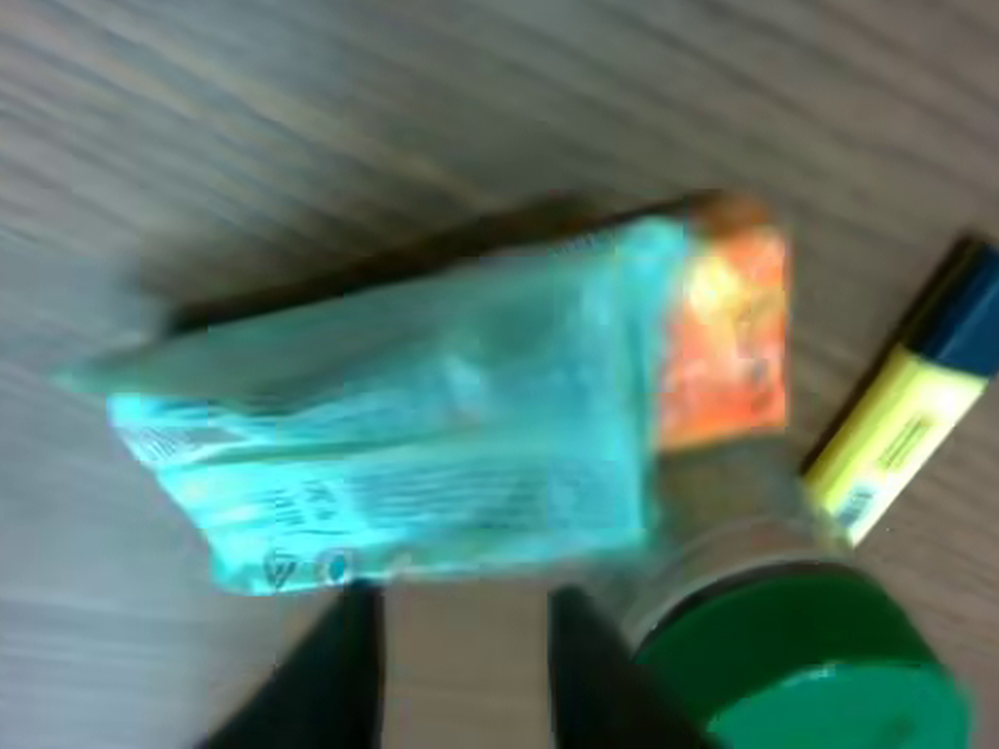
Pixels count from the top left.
To widen the gap between the teal packet at pixel (391, 431) and the green-lidded jar at pixel (783, 650) by moving only the green-lidded jar at pixel (783, 650), should it be shoved right or left in the image?
Answer: right
If I tell a helper to swap the teal packet at pixel (391, 431) with the green-lidded jar at pixel (783, 650), in which direction would they carry the green-lidded jar at pixel (783, 650) across the image, left or right?
Answer: left
